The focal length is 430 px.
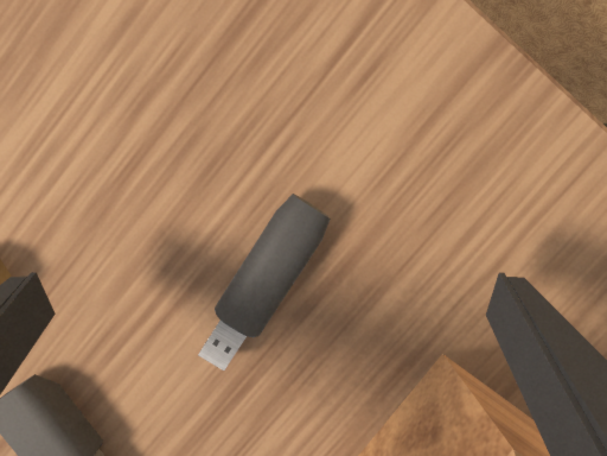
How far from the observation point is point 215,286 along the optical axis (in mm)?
120

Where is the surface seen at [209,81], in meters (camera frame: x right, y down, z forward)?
(-0.025, -0.038, 0.113)

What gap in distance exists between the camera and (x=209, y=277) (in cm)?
12.0

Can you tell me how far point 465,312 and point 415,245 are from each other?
0.024 meters

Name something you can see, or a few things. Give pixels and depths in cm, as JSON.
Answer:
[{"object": "plug", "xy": [264, 277], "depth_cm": 10.8}]

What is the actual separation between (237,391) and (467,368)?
0.217ft

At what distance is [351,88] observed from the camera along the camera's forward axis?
0.369 feet

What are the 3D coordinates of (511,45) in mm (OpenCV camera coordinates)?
(53, -47, 111)

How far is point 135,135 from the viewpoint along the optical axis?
11.5 cm

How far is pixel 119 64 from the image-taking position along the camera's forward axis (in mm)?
112

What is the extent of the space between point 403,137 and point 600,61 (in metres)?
0.719

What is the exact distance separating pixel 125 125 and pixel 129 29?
24 mm

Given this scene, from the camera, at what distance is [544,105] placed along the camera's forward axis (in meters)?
0.113

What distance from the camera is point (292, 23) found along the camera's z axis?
110mm

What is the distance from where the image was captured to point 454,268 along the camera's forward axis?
119mm
